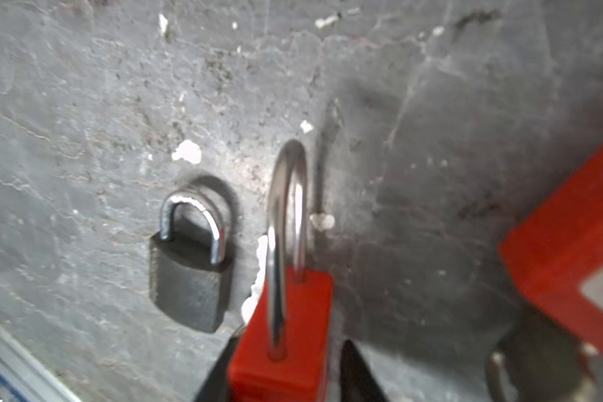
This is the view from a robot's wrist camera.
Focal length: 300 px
**Question:** First claim: the black padlock located at (189,275) is nearer the camera than the small red padlock located at (281,377). Second claim: the small red padlock located at (281,377) is nearer the camera than the black padlock located at (189,275). Which is true, the first claim or the second claim?
**Answer:** The second claim

**Question:** A tray lid slides in from the camera's right side. Which is hidden last: the black padlock located at (189,275) or the small red padlock located at (281,377)?
**Answer:** The black padlock

**Question:** Knock the black padlock located at (189,275) into the small red padlock located at (281,377): which way does the small red padlock located at (281,377) go on camera, left or right?
**Answer:** Right

